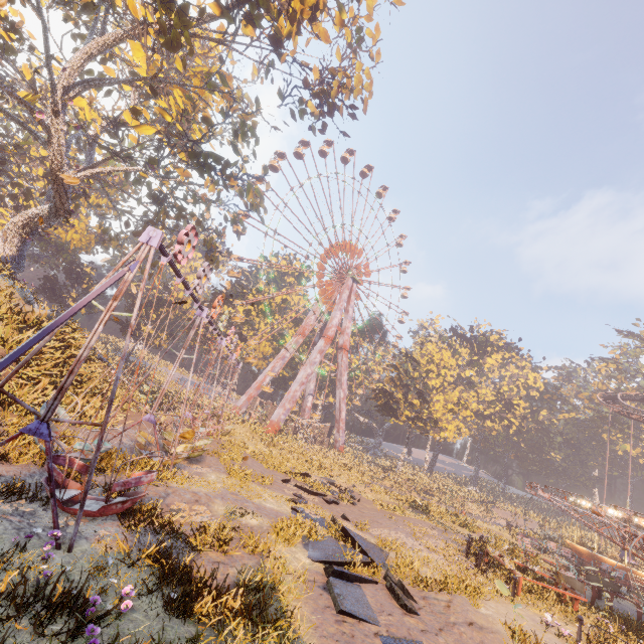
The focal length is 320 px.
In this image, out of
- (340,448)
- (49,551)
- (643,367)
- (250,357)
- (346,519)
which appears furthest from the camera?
(643,367)

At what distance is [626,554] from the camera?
24.9m

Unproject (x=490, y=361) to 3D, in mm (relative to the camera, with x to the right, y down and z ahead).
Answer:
(30932, 7294, 59094)

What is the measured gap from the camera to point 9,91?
14617mm

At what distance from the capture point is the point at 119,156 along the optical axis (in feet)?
72.6

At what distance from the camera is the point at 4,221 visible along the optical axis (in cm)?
3897

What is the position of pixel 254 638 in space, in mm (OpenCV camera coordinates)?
(-1070, 4987, 5074)

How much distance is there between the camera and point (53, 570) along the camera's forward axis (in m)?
5.12

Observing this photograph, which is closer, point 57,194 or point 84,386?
point 84,386

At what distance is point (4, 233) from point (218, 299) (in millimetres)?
8740

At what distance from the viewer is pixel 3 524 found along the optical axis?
18.9 feet

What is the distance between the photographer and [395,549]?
12.5 m

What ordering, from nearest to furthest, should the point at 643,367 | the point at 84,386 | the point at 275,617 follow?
the point at 275,617 < the point at 84,386 < the point at 643,367

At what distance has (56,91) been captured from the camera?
1563 centimetres

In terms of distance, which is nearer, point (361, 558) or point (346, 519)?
point (361, 558)

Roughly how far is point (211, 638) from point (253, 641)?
85 centimetres

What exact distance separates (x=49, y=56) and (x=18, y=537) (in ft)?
62.1

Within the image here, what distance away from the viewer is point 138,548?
6.20m

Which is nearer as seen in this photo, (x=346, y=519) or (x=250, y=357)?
(x=346, y=519)

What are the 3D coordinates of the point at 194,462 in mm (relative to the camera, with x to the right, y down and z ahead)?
(-6381, 7036, 16141)

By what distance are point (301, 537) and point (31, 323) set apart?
14.7 m

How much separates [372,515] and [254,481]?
6814 mm

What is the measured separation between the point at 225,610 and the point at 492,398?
61.6 m
